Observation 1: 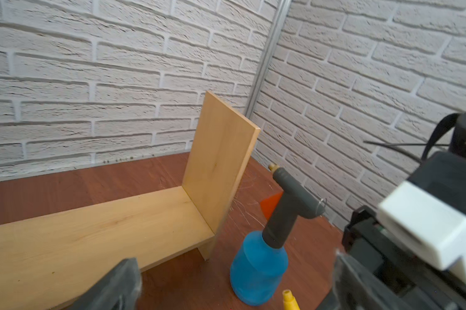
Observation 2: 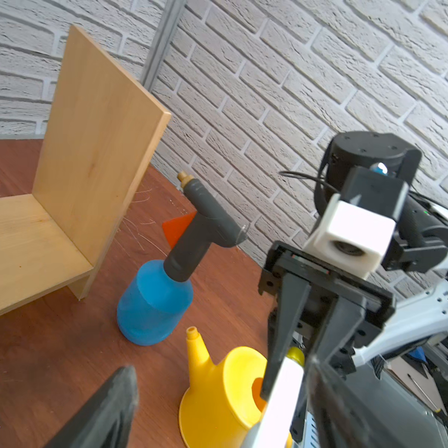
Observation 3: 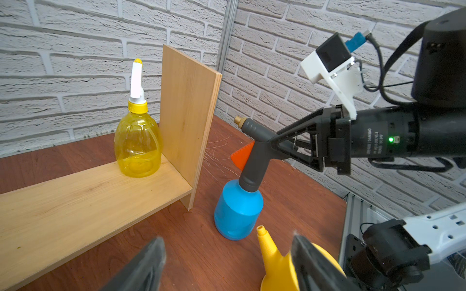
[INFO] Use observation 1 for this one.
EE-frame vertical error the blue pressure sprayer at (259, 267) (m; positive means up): -0.252
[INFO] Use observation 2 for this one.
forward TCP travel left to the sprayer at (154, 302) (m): 0.202
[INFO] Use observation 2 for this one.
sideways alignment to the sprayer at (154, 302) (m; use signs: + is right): -0.095
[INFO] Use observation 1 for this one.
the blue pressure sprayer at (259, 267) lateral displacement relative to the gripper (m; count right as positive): 0.037
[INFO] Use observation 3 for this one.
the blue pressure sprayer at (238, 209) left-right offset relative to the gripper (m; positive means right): 0.017
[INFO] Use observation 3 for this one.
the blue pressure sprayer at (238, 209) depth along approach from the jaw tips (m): 0.168
